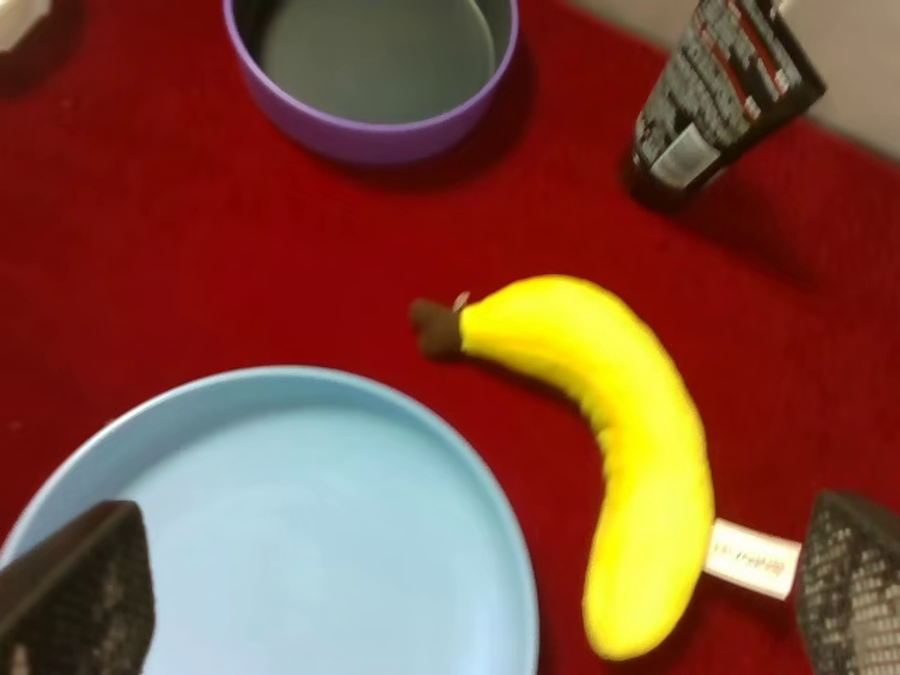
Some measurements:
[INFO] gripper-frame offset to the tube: 5.0 in to the right / 1.4 in up / 11.0 in forward
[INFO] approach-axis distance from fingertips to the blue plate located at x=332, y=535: 8.4 in
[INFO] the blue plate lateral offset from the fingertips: 1.9 in to the left
